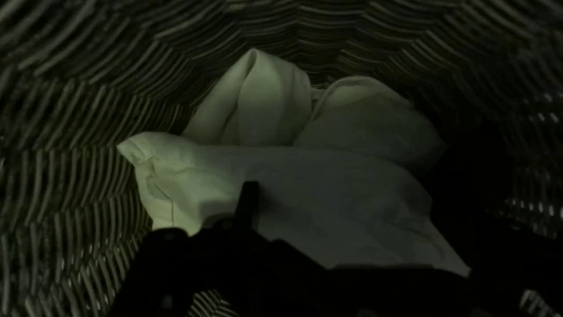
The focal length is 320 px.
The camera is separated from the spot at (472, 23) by 5.2 in.
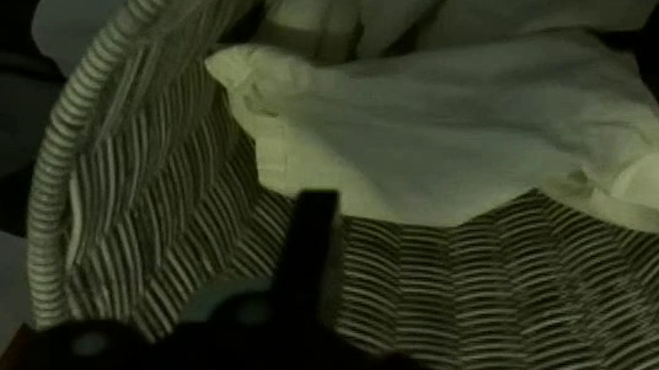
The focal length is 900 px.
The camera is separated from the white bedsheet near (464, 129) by 13.2 in.
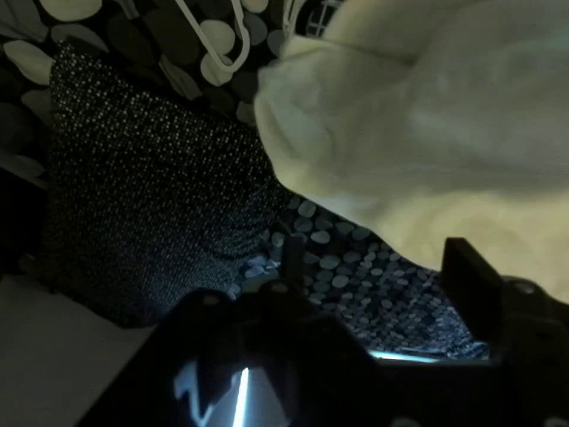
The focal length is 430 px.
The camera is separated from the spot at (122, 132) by 26.8 in.
